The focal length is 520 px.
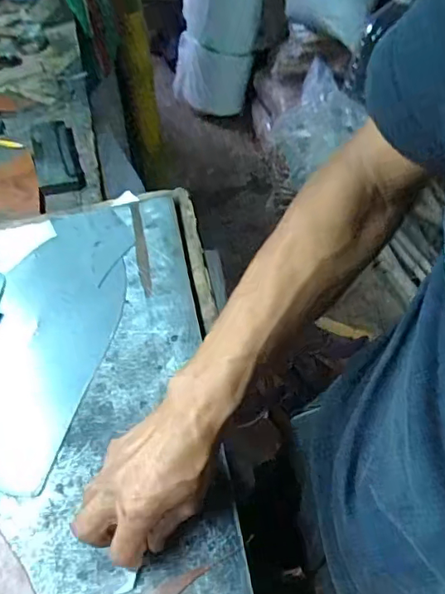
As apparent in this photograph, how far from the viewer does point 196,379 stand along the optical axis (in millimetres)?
382

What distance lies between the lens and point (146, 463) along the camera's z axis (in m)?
0.36

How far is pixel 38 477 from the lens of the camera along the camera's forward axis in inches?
18.25

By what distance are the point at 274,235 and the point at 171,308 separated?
0.20 m

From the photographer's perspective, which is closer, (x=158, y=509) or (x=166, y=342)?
(x=158, y=509)

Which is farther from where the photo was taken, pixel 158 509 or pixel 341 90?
pixel 341 90

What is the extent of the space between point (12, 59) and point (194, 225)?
1.923 feet

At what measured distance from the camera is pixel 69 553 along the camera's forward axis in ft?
1.38

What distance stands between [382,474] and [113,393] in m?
0.28

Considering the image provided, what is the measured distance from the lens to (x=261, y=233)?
211.0cm

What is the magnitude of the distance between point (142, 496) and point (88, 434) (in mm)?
152

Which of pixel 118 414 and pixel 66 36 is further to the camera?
pixel 66 36

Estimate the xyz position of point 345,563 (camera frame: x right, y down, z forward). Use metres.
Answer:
(0.104, 0.226, 0.408)

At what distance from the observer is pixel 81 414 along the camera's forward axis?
50.0cm

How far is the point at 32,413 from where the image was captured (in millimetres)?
508

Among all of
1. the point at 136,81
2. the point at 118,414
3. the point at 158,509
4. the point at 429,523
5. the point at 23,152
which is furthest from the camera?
the point at 136,81

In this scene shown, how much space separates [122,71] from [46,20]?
484 mm

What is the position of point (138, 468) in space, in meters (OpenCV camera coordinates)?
(-0.060, 0.125, 0.366)

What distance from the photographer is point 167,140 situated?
1822mm

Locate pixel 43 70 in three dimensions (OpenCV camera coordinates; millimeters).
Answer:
(-304, -380, 974)

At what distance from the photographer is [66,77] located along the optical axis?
0.96 metres

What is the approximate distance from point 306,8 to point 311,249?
1782mm

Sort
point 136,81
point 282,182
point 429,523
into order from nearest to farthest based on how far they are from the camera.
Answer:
point 429,523 → point 136,81 → point 282,182
